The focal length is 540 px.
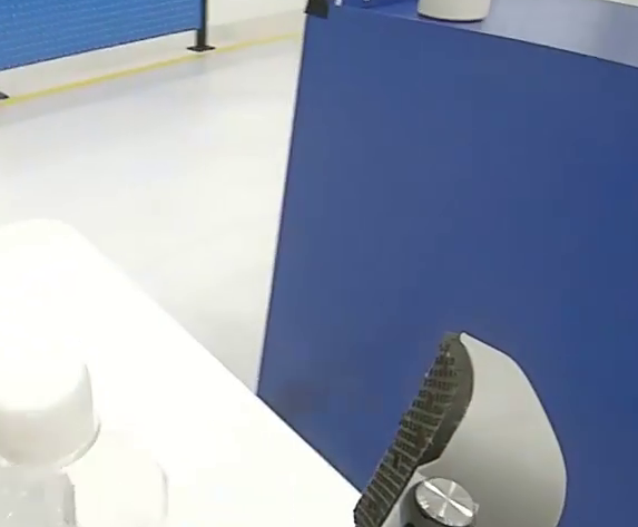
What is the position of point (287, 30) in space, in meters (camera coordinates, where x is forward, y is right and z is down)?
(3.998, -0.258, -1.628)

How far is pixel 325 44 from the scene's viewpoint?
2.095ft

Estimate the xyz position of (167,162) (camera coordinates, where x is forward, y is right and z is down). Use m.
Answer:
(2.138, -0.624, -0.411)

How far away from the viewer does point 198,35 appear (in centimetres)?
337.8

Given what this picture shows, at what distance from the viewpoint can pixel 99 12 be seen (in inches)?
111.47

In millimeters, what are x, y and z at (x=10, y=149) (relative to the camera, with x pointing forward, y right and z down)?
(2097, -1317, -506)

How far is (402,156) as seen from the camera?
621 millimetres

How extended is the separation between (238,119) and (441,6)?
2.046 m

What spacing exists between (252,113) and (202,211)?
97.1 cm

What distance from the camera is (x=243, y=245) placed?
5.571 ft

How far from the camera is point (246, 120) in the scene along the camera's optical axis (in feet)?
8.453

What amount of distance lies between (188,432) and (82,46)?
3089 millimetres

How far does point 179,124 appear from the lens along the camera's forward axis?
2.478m

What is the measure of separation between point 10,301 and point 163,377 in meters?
0.156

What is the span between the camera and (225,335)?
4.361 feet

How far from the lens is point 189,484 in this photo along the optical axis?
28.7 centimetres
